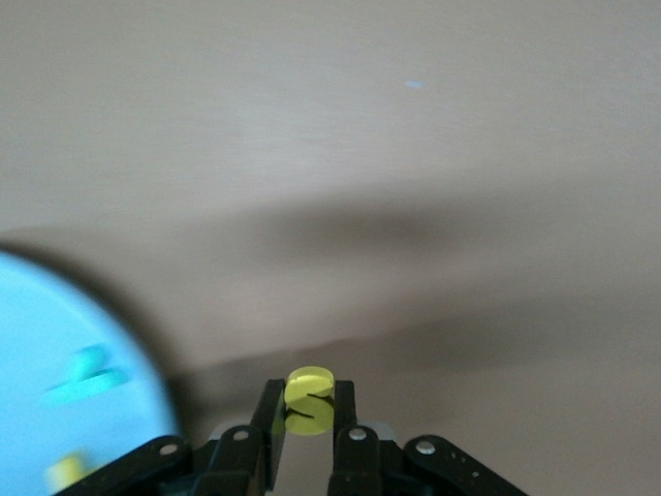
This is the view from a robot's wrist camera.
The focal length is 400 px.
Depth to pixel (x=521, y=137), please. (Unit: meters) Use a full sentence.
The range from the camera to pixel (x=521, y=137) is 0.175 meters.
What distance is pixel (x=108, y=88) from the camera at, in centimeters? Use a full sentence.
From where the picture was taken, pixel (x=108, y=88) is about 17.5 centimeters away.
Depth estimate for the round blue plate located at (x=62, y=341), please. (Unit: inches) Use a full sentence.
The round blue plate located at (x=62, y=341) has a depth from the camera of 7.2 inches.
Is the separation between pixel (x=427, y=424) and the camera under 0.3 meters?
yes
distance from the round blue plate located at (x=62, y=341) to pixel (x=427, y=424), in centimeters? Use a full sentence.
In the real scene, the round blue plate located at (x=62, y=341) and pixel (x=427, y=424) are separated by 17.8 centimeters, point to point.
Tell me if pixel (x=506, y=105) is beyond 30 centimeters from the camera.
no
